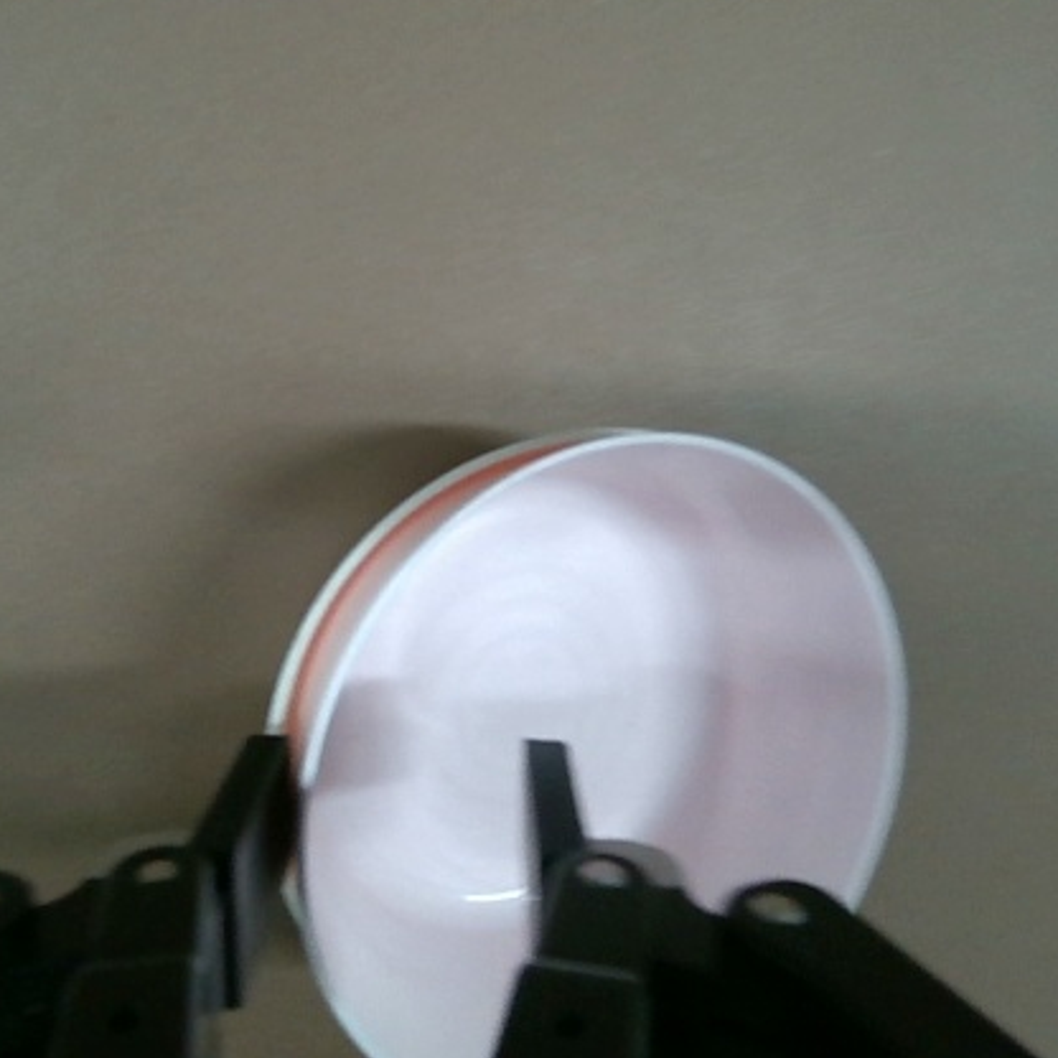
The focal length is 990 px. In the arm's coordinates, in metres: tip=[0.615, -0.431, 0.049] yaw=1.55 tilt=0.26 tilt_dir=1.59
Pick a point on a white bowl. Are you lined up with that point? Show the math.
White bowl: at (649, 601)
Spot straight below the gripper: (379, 772)
Error right in the image ≈ 0.055 m
Error up in the image ≈ 0.029 m
Image right, in the arm's axes = (cos(yaw), sin(yaw)) = (cos(1.55), sin(1.55)) = (0.021, 1.000)
Image up, in the arm's axes = (-sin(yaw), cos(yaw)) = (-1.000, 0.021)
Move = error right × image right + error up × image up = 0.055 × (0.021, 1.000) + 0.029 × (-1.000, 0.021) = (-0.028, 0.056) m
Target = tip + move = (0.615, -0.431) + (-0.028, 0.056) = (0.587, -0.375) m
Length of the move = √((-0.028)² + 0.056²) = 0.063 m
Lined up (within 0.02 m)? 0.063 ≥ 0.02, so no
